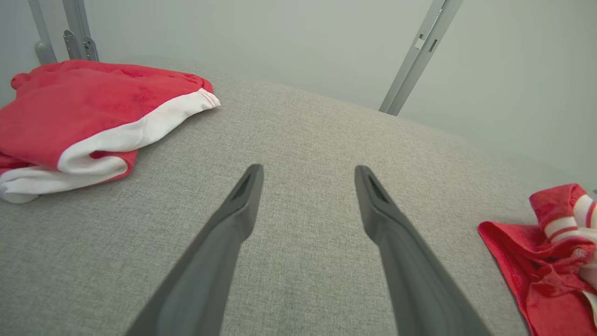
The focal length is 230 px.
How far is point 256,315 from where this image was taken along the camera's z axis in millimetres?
146

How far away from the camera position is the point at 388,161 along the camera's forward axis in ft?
0.983

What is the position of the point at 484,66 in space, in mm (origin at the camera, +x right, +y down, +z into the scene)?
(555, -283, 659)

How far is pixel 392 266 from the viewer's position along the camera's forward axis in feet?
0.220

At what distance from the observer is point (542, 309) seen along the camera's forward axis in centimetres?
18.5

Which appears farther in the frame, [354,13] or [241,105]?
[354,13]

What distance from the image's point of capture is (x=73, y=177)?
15.5cm

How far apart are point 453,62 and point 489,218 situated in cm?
58.9

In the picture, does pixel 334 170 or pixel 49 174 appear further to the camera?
pixel 334 170

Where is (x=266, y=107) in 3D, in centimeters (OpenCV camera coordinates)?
(-4.7, -7.8, 33.3)

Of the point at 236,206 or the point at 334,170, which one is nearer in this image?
the point at 236,206

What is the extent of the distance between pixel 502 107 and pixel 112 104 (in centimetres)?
99.3

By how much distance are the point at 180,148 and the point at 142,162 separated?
36 mm

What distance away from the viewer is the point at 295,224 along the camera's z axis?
0.197 metres

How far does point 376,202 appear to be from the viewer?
3.16 inches

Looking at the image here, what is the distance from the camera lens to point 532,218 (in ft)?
0.946

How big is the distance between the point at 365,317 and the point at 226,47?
752mm

